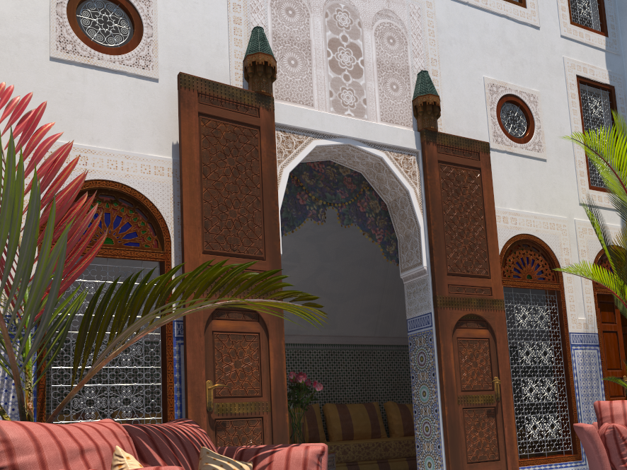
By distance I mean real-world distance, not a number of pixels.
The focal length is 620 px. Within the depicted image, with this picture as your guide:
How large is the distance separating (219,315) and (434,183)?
5.85 ft

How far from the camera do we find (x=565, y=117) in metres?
5.13

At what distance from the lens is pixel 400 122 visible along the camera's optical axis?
169 inches

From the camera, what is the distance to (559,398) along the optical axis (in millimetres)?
4455

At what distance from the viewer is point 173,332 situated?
318 cm

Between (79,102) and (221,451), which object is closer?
(221,451)

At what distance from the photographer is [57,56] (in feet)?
11.0

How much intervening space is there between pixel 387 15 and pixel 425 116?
0.75 metres

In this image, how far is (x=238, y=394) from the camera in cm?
316

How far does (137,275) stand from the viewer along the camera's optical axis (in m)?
2.42

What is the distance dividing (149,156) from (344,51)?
1.55 meters

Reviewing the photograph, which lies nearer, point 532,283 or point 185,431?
point 185,431

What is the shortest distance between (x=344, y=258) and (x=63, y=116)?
3761 millimetres

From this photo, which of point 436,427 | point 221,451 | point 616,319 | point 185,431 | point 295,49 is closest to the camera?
point 185,431

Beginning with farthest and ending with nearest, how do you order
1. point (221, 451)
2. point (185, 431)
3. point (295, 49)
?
point (295, 49), point (221, 451), point (185, 431)

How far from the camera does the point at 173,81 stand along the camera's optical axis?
3615 mm

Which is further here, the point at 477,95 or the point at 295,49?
the point at 477,95

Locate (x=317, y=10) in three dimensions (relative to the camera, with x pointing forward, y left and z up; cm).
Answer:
(423, -2, 140)

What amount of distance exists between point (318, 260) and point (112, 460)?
4900 millimetres

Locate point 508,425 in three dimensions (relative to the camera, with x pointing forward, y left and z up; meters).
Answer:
(3.94, -1.29, -1.25)

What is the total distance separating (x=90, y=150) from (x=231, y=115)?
31.1 inches

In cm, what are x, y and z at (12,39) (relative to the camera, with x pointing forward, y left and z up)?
(327, 149, 95)

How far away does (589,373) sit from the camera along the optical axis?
4505mm
